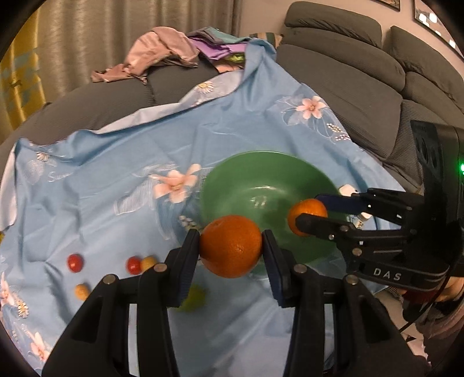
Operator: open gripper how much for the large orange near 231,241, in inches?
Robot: 1.5 in
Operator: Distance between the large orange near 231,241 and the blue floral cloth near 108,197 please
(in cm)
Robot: 31.9 cm
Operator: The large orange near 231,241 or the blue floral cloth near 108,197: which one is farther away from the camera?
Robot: the blue floral cloth
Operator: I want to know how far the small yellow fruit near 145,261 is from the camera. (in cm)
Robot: 21.0 cm
